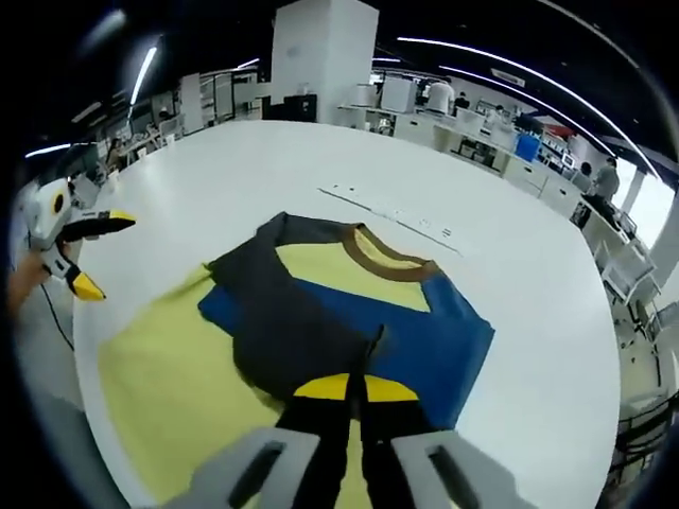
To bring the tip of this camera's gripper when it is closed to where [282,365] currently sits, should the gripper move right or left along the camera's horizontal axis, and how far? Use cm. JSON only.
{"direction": "left", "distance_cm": 6.8}

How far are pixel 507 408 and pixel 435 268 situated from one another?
0.643 ft

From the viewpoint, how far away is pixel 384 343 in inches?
8.05

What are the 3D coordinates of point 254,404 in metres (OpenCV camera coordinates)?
(-0.084, 0.114, 0.154)

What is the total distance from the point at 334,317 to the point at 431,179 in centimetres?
47.0

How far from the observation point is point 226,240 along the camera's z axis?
299 mm

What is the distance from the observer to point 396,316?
0.23 m

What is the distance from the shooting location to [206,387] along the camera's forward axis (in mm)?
155

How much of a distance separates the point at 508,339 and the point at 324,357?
0.719 ft

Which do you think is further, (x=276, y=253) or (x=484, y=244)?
(x=484, y=244)

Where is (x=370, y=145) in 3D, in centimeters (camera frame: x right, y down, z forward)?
(6.6, -44.6, 69.8)

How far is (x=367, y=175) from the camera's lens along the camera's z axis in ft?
1.60

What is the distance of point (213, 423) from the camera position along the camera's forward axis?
0.13 m

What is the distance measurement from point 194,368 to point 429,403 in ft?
0.73

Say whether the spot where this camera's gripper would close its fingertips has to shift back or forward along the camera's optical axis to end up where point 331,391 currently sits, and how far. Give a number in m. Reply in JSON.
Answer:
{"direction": "back", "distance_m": 0.037}

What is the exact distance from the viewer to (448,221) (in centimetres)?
38.1

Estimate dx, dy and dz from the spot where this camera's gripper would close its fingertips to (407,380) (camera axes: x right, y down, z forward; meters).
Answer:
(0.038, 0.041, 0.050)

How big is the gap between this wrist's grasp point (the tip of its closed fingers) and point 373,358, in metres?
0.07

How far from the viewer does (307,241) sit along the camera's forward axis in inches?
11.75

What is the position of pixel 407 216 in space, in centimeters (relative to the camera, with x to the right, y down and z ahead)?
(9.7, -9.6, 37.3)

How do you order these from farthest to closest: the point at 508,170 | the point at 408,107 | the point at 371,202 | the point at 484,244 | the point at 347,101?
the point at 347,101 → the point at 408,107 → the point at 508,170 → the point at 371,202 → the point at 484,244

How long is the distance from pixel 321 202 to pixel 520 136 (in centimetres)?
220.9

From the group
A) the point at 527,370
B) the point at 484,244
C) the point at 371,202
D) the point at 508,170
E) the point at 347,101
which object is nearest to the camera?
the point at 527,370

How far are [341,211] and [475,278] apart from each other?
0.784ft

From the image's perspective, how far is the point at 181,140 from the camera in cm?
100.4

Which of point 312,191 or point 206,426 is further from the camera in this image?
point 312,191

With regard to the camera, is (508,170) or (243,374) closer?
(243,374)
